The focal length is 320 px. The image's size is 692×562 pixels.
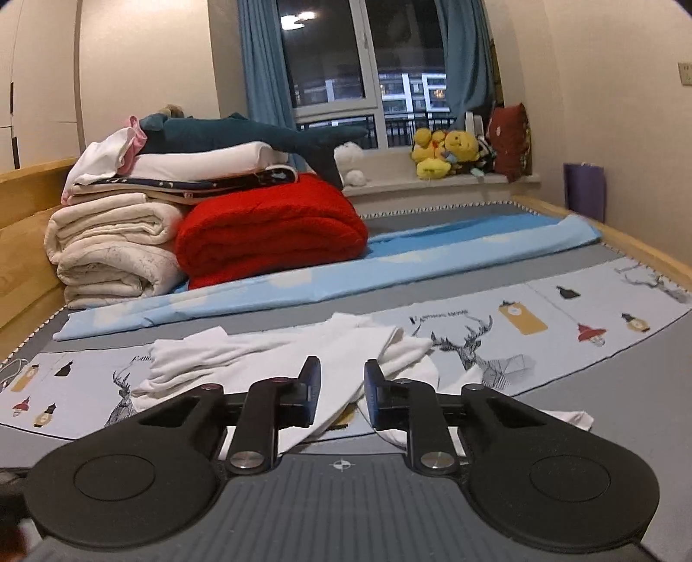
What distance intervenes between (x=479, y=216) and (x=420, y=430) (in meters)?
1.30

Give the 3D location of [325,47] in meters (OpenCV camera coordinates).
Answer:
(-0.114, -1.675, 1.770)

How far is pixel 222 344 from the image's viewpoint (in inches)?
21.82

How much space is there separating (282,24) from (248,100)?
0.72 meters

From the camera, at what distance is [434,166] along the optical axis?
135.2 cm

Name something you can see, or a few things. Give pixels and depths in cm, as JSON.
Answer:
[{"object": "deer-print sheet", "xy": [541, 329], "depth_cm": 51.4}, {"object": "folded red blanket", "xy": [273, 229], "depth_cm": 87.3}, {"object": "blue sheet", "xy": [389, 264], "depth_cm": 84.9}]

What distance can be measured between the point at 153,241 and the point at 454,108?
70.99 inches

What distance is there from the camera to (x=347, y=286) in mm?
783

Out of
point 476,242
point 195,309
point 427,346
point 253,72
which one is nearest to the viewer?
point 427,346

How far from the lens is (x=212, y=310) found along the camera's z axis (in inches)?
30.21

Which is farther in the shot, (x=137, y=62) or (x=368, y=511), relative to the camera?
(x=137, y=62)

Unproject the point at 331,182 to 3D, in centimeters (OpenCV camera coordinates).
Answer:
(-3.7, -36.8, 106.5)

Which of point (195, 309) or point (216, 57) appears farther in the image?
point (216, 57)

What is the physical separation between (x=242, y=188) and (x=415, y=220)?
68.4 cm

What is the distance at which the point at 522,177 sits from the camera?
1.35 metres

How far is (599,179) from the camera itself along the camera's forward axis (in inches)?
41.17

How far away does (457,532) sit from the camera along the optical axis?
38 millimetres

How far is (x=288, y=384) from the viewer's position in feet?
0.32
